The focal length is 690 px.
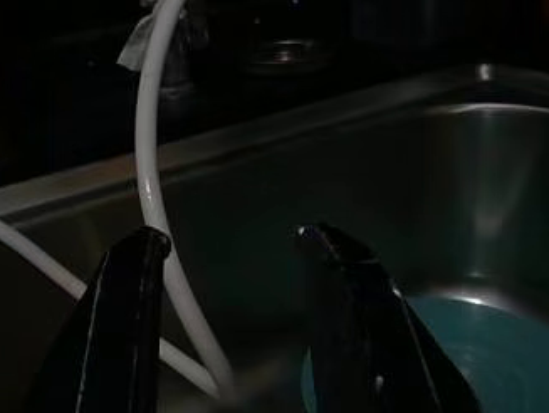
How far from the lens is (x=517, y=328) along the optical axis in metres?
0.56

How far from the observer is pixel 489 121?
0.53m

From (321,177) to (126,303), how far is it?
41.7 cm

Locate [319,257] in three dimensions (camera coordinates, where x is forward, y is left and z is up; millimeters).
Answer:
(100, -6, -7)

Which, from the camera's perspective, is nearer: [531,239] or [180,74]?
[180,74]

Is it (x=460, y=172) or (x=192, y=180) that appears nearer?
(x=192, y=180)

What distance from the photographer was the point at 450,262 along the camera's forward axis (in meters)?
0.58

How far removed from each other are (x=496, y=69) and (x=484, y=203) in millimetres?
108

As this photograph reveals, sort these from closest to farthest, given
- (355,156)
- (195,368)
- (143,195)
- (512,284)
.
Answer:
1. (143,195)
2. (195,368)
3. (355,156)
4. (512,284)

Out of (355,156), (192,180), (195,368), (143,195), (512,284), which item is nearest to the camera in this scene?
(143,195)

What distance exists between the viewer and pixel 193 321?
1.012ft

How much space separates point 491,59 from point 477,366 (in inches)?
9.46

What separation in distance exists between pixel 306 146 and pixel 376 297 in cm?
40.1

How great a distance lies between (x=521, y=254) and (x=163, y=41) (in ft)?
1.14

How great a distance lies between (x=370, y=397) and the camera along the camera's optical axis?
7.7 centimetres

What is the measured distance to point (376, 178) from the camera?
0.52 meters

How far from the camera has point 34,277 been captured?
0.41 meters

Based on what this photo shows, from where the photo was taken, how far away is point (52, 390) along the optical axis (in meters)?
0.07

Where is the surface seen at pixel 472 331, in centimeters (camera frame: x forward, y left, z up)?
(56.0, -15.0, -9.6)

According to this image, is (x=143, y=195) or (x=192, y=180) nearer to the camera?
(x=143, y=195)

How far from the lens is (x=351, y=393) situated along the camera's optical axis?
8.3cm

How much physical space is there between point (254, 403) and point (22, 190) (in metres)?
0.23

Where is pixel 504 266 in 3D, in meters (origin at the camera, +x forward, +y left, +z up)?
(0.568, -0.177, -0.046)
